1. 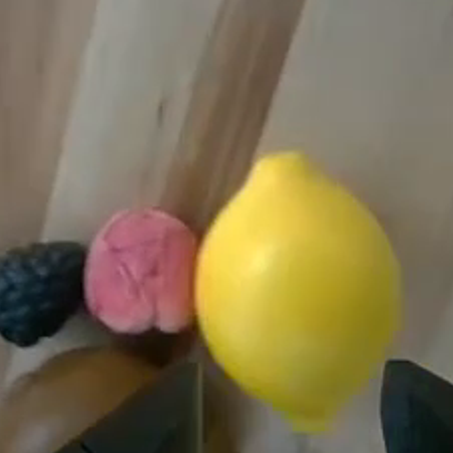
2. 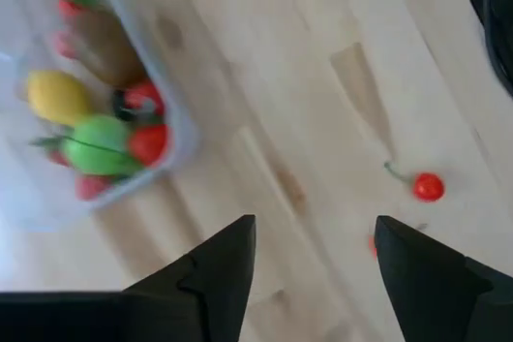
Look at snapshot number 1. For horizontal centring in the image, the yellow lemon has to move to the left.
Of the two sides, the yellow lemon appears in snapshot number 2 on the left.
